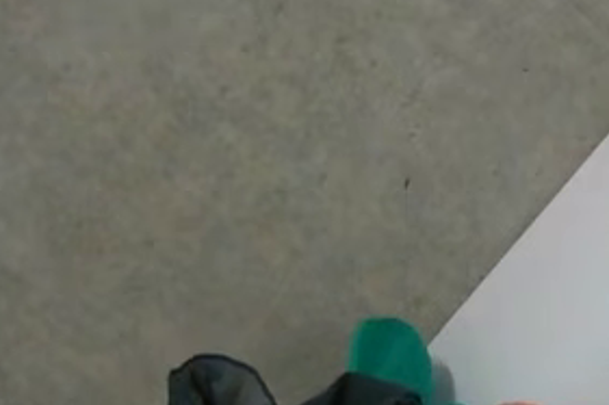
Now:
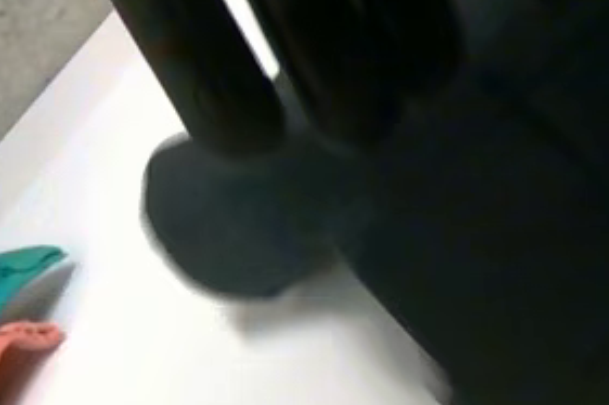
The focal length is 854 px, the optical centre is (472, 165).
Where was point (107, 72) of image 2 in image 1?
[588, 234]
